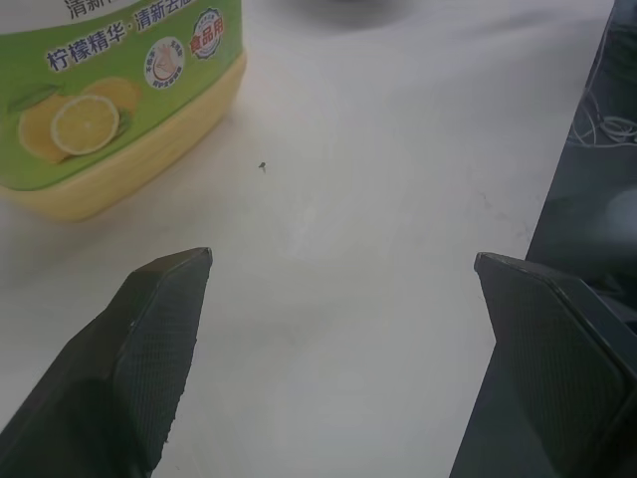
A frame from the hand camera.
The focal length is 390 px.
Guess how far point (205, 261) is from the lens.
0.098 metres.
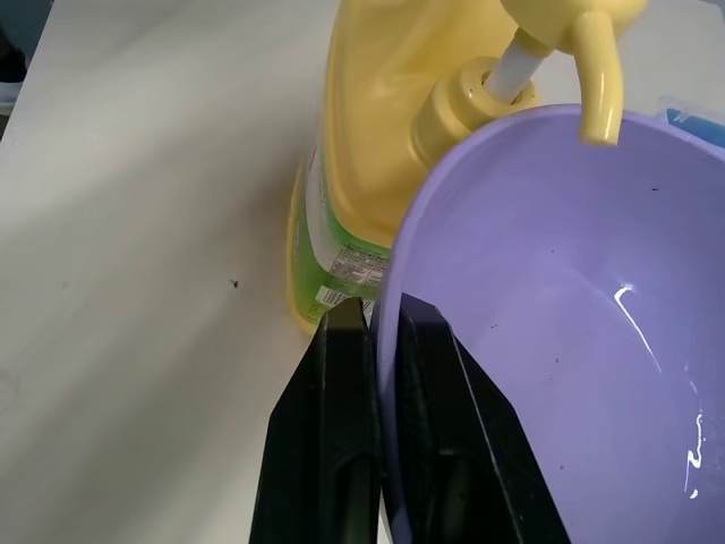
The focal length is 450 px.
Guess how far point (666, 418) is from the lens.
0.135 metres.
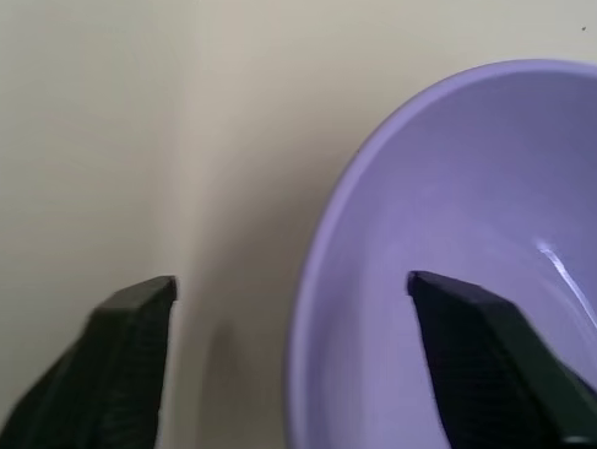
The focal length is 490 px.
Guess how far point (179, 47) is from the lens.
0.142 metres.
